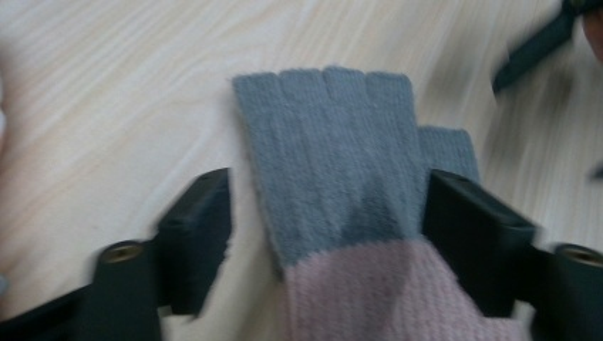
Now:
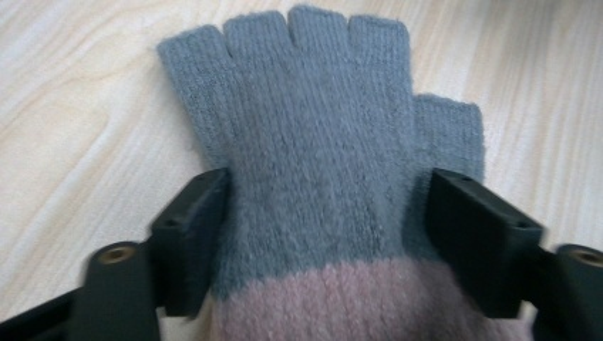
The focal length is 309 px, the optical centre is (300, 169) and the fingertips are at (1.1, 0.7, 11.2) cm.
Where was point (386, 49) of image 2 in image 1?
[394, 95]
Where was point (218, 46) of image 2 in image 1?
[277, 88]
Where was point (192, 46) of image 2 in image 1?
[259, 84]
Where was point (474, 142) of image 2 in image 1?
[467, 155]
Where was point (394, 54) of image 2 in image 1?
[401, 99]
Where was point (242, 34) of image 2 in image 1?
[293, 83]
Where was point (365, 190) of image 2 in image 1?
[382, 194]
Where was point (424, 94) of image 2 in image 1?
[425, 125]
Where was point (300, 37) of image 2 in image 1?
[333, 91]
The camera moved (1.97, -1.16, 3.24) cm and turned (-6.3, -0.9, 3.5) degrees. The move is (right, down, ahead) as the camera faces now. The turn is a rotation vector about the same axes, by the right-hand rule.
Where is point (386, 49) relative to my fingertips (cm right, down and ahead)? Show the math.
Match in image 1: (394, 95)
Lens distortion: small, but there's too little parallax to triangulate reliably
Estimated depth: about 10.9 cm
Right of the camera = (x - centre x) * depth / focal length = (386 - 300) * 10.9 / 309 = 3.0 cm
Down from the camera = (y - centre y) * depth / focal length = (49 - 169) * 10.9 / 309 = -4.2 cm
Offset = (right, down, depth) - fingertips = (3.0, -4.2, 10.9) - (1.1, 0.7, 11.2) = (1.9, -4.9, -0.3) cm
Between the fingers? no
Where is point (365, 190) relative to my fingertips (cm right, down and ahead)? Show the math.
Match in image 1: (382, 194)
Lens distortion: small
With the camera's turn undone = (382, 194) rotated by (6.3, 0.9, -3.5) degrees = (387, 155)
Disparity in y = 155 - 190 = -35 px
Pixels from centre = 155 - 169 = -14 px
Depth = (focal length * move down - pixels from centre * move ahead) / disparity = (309 * (-1.16) - (-14) * 3.24) / (-35) = (-358.44 - (-45.36)) / (-35) = -313.08 / (-35) = 8.9 cm
Right of the camera = (x - centre x) * depth / focal length = (365 - 300) * 8.9 / 309 = 1.9 cm
Down from the camera = (y - centre y) * depth / focal length = (190 - 169) * 8.9 / 309 = 0.6 cm
Offset = (right, down, depth) - fingertips = (1.9, 0.6, 8.9) - (1.1, 0.7, 11.2) = (0.8, -0.1, -2.3) cm
Between the fingers? yes
